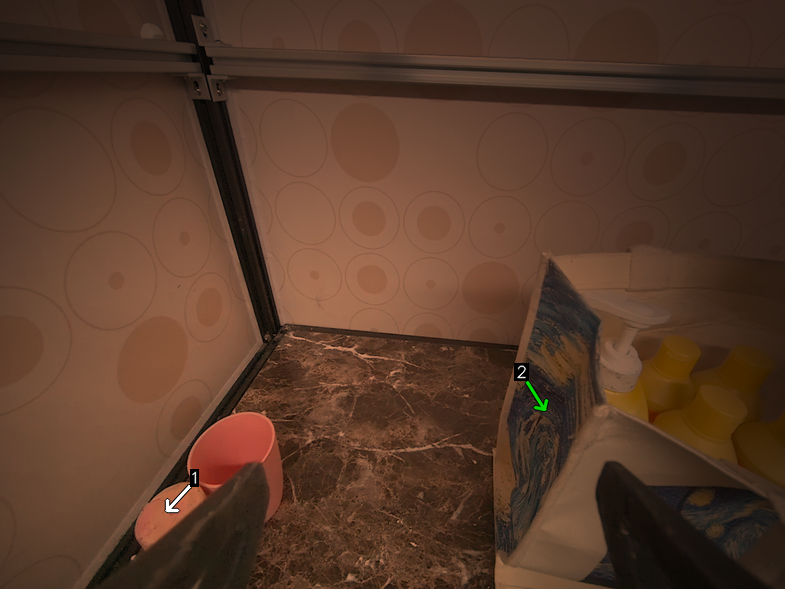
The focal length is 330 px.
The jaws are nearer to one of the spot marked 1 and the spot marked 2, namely the spot marked 2.
